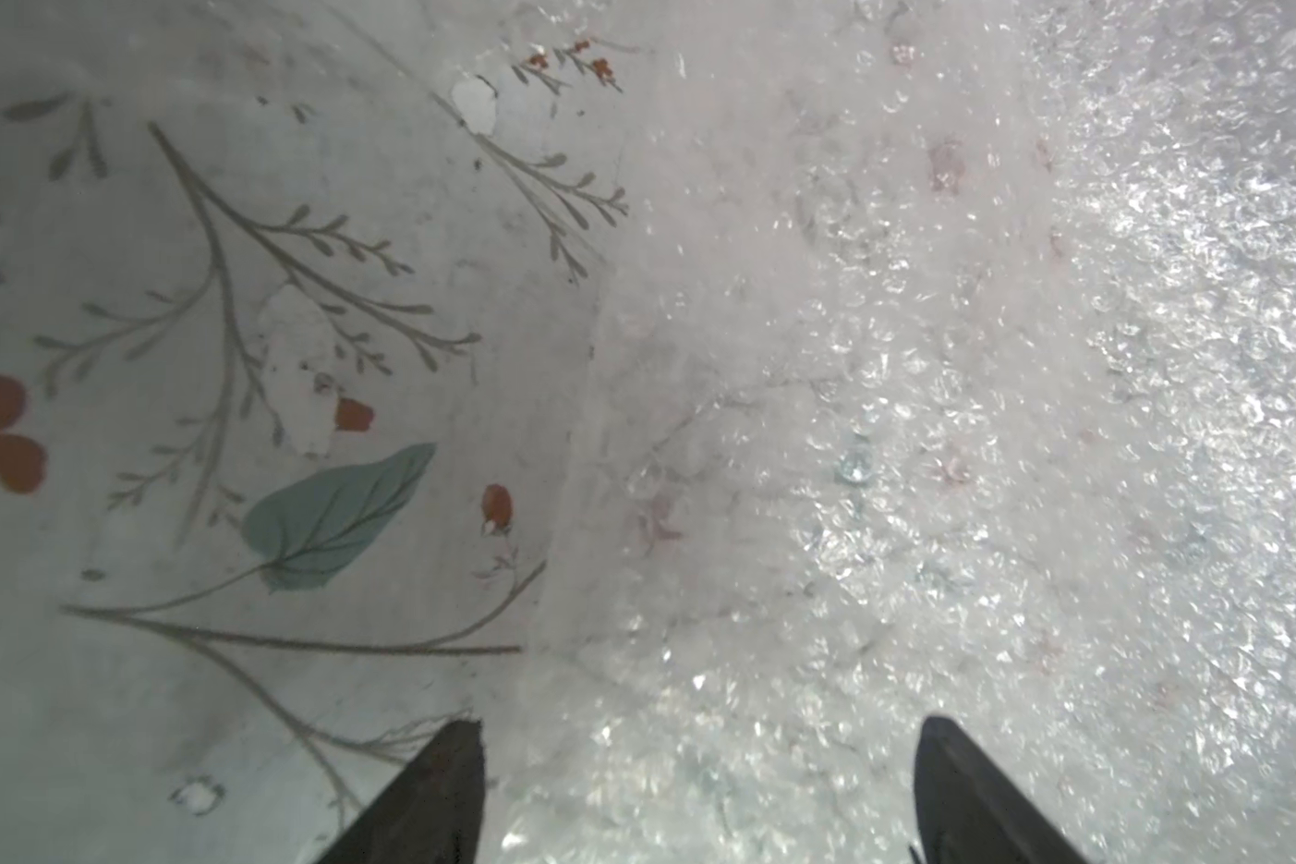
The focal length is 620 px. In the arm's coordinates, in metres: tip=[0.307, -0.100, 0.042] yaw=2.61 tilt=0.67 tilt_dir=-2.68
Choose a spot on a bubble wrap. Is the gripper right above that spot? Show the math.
Bubble wrap: pixel (994, 433)
Where the gripper would land: (652, 673)
Gap right in the picture ≈ 0.096 m
Gap up in the picture ≈ 0.047 m
Picture right, in the arm's axes = (cos(yaw), sin(yaw)) = (cos(2.61), sin(2.61)) = (-0.862, 0.507)
Picture up, in the arm's axes = (-sin(yaw), cos(yaw)) = (-0.507, -0.862)
Move = gap right × picture right + gap up × picture up = 0.096 × (-0.862, 0.507) + 0.047 × (-0.507, -0.862) = (-0.107, 0.008) m
Target = tip + move = (0.307, -0.100) + (-0.107, 0.008) = (0.200, -0.092) m
Length of the move = √((-0.107)² + 0.008²) = 0.107 m
Lined up (within 0.02 m)? 0.107 ≥ 0.02, so no
